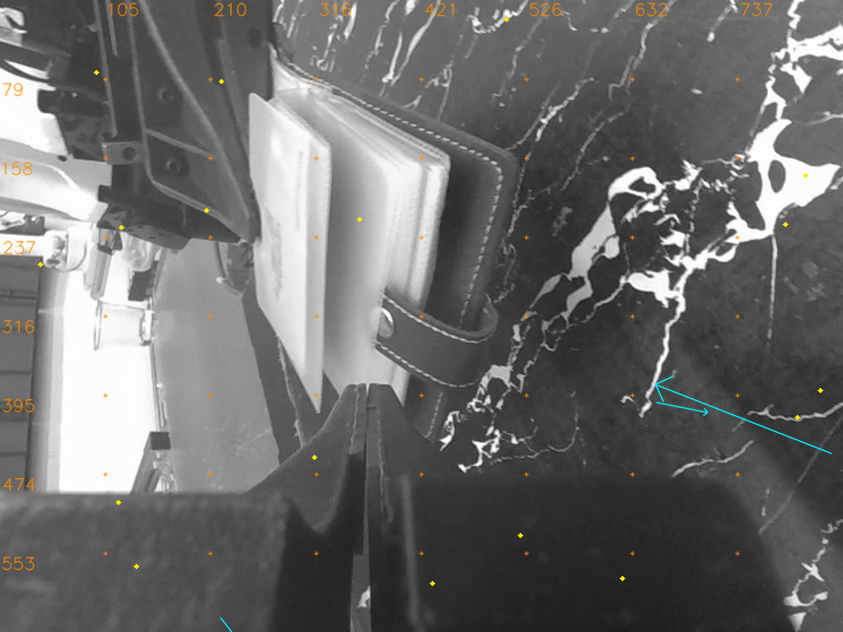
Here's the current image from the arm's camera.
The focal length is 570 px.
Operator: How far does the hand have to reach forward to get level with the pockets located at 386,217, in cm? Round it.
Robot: About 4 cm.
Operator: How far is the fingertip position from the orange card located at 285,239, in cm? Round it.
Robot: Estimated at 6 cm.
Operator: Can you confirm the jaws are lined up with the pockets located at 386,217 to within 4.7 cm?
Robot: yes
